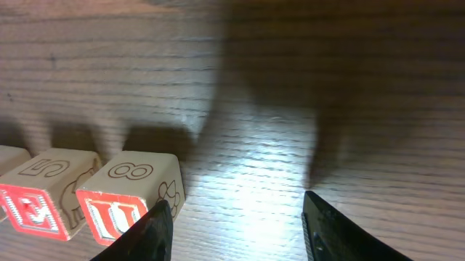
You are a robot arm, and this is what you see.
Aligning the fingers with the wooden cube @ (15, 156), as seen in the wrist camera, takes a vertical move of 0.7 cm up.
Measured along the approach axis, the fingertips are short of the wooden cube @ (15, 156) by 3.4 cm.
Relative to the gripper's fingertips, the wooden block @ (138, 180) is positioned 3.7 cm left, 1.3 cm up and 0.5 cm forward.
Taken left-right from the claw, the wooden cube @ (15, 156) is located 11.4 cm left.
